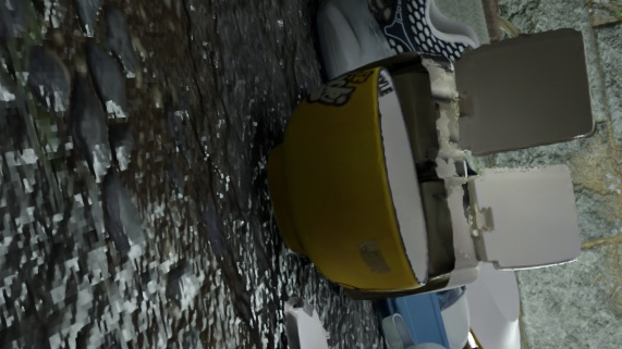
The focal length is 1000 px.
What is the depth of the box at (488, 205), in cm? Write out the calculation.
Opposite edges: (318, 263), (569, 261)
Actual size ~ 15.4 cm
Size in pixels = sqrt((569 - 318)**2 + (263 - 261)**2) = 251 px
Depth = focal length * actual size / size in pixels = 1000 * 15.4 / 251 = 61.4 cm
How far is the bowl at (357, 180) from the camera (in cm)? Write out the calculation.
Opposite edges: (341, 75), (390, 293)
Actual size ~ 11.8 cm
Size in pixels = sqrt((390 - 341)**2 + (293 - 75)**2) = 223 px
Depth = focal length * actual size / size in pixels = 1000 * 11.8 / 223 = 52.9 cm
